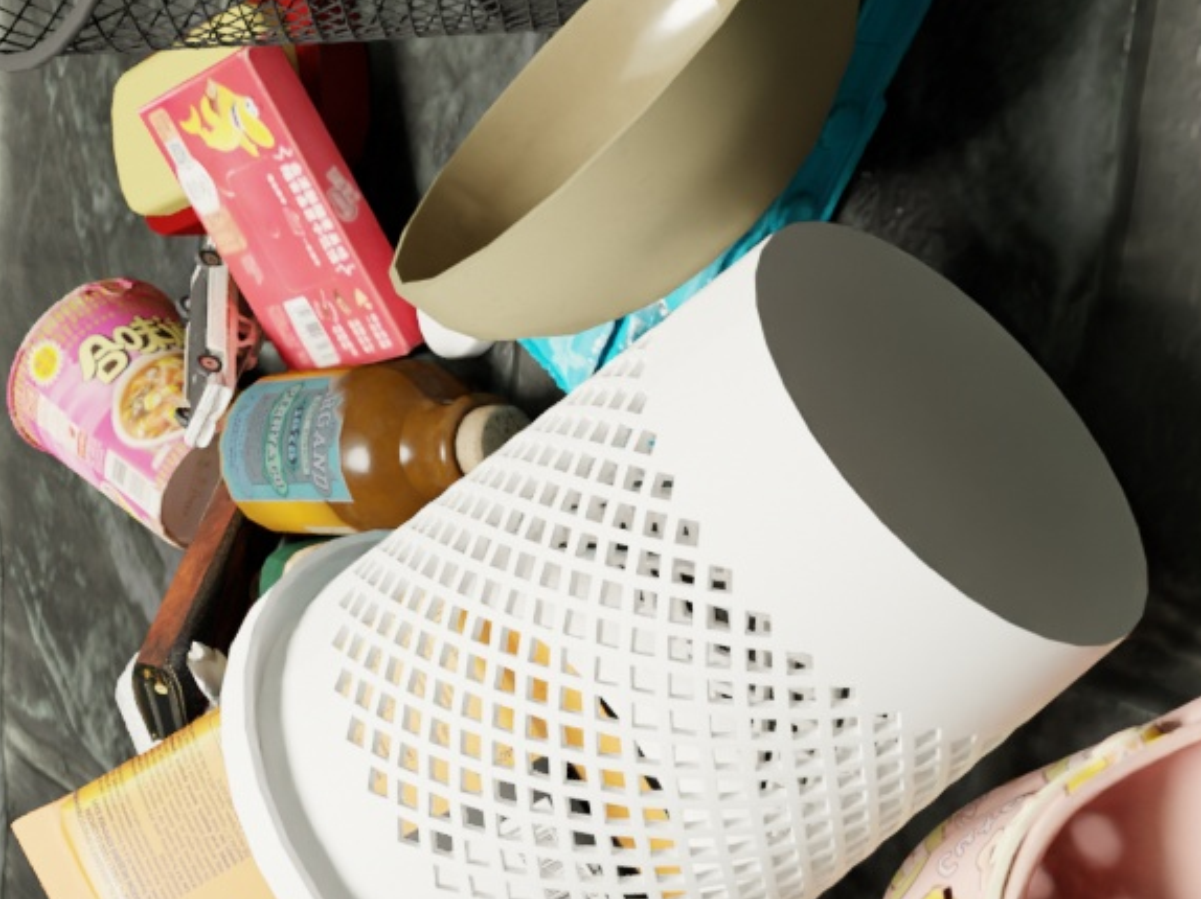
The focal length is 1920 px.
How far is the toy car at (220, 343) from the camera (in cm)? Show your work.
Edges: (209, 241), (203, 447)
Real size ≈ 9.0 cm
Apparent size = sqrt((209 - 203)^2 + (447 - 241)^2) = 206 px
Depth = focal length * real size / apparent size = 1920 * 9.0 / 206 = 83.9 cm
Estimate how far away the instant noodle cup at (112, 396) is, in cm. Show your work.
Edges: (16, 349), (216, 496)
Real size ≈ 11.5 cm
Apparent size = sqrt((216 - 16)^2 + (496 - 349)^2) = 248 px
Depth = focal length * real size / apparent size = 1920 * 11.5 / 248 = 89.0 cm
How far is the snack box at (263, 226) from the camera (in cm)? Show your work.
Edges: (210, 67), (378, 363)
Real size ≈ 13.8 cm
Apparent size = sqrt((378 - 210)^2 + (363 - 67)^2) = 340 px
Depth = focal length * real size / apparent size = 1920 * 13.8 / 340 = 77.9 cm
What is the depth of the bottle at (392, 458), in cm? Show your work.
Edges: (219, 460), (527, 422)
Real size ≈ 12.0 cm
Apparent size = sqrt((527 - 219)^2 + (460 - 422)^2) = 310 px
Depth = focal length * real size / apparent size = 1920 * 12.0 / 310 = 74.3 cm
